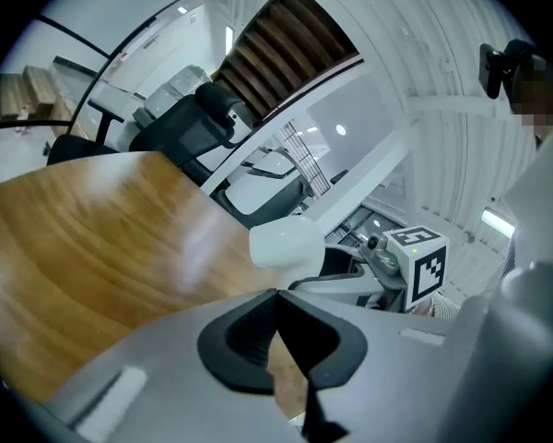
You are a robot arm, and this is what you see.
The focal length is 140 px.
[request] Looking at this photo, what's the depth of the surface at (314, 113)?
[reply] Roughly 5.57 m from the viewpoint.
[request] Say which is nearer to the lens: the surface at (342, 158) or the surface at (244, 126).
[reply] Going with the surface at (244, 126).
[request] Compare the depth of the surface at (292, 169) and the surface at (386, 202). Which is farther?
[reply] The surface at (386, 202) is the farther one.
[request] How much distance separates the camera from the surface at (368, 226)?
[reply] Roughly 6.08 m from the viewpoint.
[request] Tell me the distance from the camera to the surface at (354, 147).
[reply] Somewhere near 5.16 m.
